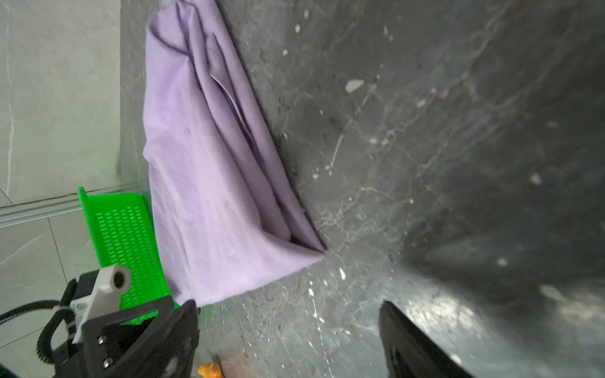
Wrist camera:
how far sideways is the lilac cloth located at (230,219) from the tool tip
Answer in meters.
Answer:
Left 0.039 m.
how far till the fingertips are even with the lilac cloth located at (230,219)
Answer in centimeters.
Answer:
6.0 cm.
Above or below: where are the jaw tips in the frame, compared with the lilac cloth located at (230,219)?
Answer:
Below.
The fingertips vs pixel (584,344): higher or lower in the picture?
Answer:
Higher.
